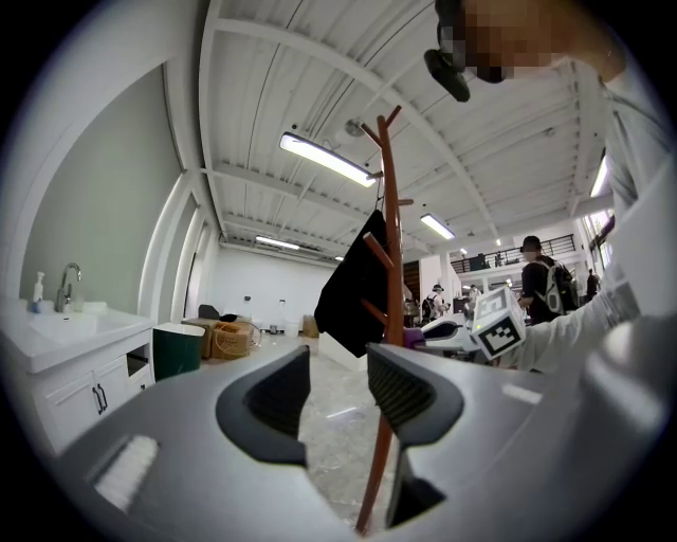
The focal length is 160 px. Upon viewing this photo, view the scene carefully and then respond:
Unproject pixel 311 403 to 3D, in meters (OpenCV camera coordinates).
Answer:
(-0.313, 1.396, 1.354)

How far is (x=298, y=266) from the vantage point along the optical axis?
15.619 ft

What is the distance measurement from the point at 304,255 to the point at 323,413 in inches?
157.07

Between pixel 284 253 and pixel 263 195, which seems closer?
pixel 263 195

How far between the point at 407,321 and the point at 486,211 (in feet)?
12.104

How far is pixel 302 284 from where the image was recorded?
4798 millimetres

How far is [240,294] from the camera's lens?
13.013 ft

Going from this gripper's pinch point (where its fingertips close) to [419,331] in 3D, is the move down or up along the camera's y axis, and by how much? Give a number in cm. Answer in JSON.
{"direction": "down", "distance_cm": 7.0}

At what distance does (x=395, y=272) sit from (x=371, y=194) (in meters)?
2.533

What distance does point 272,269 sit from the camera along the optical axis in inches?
174.01

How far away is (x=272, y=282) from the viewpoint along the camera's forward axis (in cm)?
439.2

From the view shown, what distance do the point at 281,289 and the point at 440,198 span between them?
14.613ft

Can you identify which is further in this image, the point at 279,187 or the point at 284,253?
the point at 284,253

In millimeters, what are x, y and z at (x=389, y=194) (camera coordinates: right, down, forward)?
(116, -182, 357)

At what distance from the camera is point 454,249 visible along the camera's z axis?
3662 mm

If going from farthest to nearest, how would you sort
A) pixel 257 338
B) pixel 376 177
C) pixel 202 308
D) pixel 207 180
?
pixel 257 338 > pixel 202 308 > pixel 207 180 > pixel 376 177

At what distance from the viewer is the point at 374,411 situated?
1.259m

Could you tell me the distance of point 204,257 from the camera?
2.788m

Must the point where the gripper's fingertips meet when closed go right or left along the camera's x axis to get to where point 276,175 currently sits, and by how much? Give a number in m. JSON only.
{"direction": "left", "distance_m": 0.995}

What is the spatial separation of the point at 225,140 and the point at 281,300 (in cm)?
401.1

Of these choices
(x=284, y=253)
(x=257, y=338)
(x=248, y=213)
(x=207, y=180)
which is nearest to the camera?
(x=207, y=180)

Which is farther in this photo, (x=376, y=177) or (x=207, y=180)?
(x=207, y=180)

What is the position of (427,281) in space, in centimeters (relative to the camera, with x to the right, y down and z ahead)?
(268.4, 36.3, 462.1)

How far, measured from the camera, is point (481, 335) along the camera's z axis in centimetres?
17.2

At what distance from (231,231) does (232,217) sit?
761 millimetres

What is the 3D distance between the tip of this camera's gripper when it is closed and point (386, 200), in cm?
34.6

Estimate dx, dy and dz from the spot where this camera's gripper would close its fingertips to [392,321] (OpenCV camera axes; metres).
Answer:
(0.091, 0.047, 0.183)
